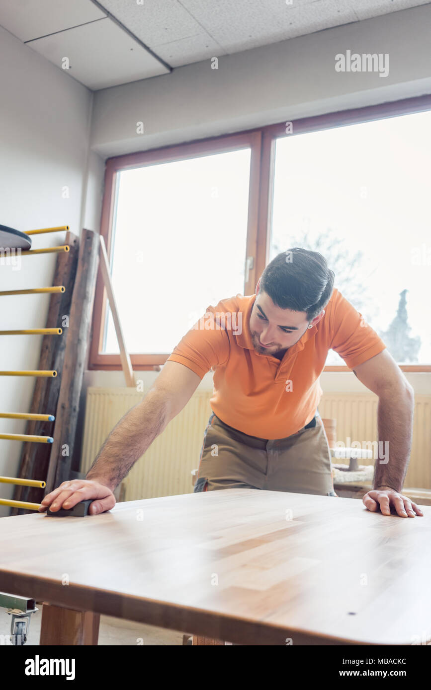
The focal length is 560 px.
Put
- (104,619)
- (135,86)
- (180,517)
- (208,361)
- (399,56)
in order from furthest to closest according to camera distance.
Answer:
(135,86) → (399,56) → (104,619) → (208,361) → (180,517)

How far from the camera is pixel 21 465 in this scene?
138 inches

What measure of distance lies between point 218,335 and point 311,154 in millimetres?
2364

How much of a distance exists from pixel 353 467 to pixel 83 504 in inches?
70.6

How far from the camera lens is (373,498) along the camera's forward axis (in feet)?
4.13

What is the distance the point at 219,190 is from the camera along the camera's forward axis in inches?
151

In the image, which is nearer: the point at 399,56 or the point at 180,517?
the point at 180,517

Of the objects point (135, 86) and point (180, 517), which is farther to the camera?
point (135, 86)

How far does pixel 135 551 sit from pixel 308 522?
1.36ft

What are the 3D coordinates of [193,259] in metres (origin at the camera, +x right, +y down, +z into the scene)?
(-0.15, -0.59, 3.83)

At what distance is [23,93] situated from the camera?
357 centimetres

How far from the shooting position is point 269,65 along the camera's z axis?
3.51m

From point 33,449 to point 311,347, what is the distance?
2.40m

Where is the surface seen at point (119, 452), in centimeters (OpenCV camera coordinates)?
(-20, 23, 118)

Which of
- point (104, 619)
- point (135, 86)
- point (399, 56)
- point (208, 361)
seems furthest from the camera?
point (135, 86)

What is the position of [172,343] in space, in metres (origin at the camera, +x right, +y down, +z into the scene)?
(-0.30, -0.01, 3.82)

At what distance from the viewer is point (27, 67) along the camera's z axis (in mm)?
3619

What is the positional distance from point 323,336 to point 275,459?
0.40 metres

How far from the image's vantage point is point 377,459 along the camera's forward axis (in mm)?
1593

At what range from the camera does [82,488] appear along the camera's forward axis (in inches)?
40.2

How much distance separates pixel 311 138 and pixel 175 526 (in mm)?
3151

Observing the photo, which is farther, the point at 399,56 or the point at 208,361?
the point at 399,56

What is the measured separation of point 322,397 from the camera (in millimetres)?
3076
